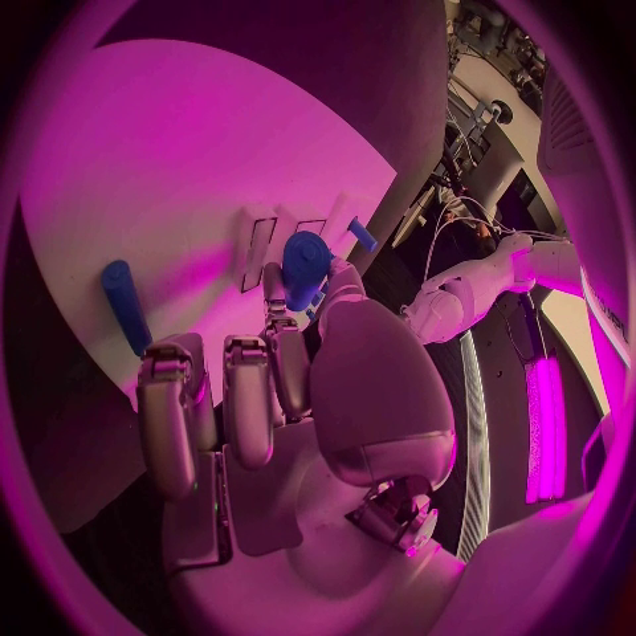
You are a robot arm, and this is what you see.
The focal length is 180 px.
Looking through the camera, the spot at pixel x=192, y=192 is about 7 cm away.
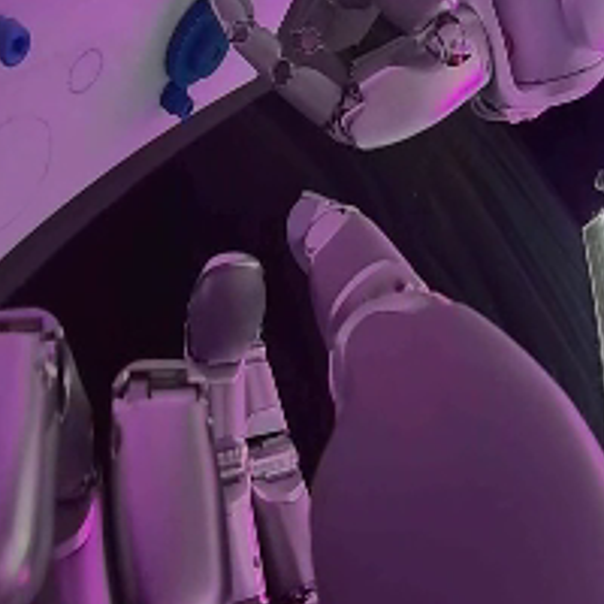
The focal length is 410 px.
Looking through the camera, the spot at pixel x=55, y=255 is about 30 cm away.
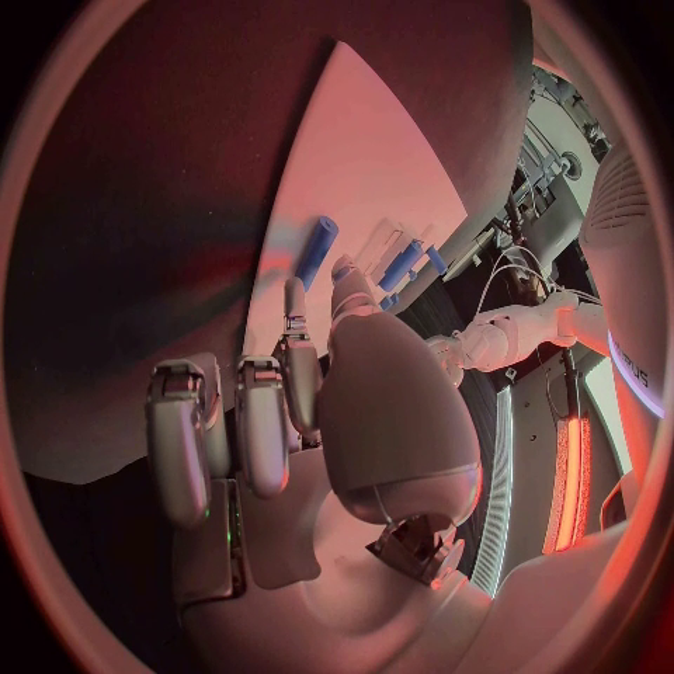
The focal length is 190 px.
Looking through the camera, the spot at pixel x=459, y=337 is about 36 cm away.
